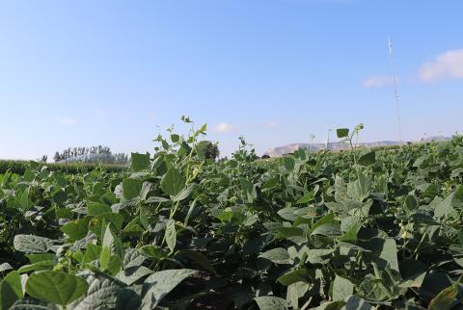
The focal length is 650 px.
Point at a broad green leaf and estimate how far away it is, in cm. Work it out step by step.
Position in the image: (56, 287)
Edges: (26, 285), (86, 289)
Size in pixels = √((86 - 26)² + (289 - 285)²) = 60 px
Actual size ≈ 9.0 cm
Distance from the camera = focal length × actual size / size in pixels = 650 × 9.0 / 60 = 97.5 cm
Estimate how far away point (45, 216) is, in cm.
131.3
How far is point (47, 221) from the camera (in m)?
1.31
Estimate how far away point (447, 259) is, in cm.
114.6
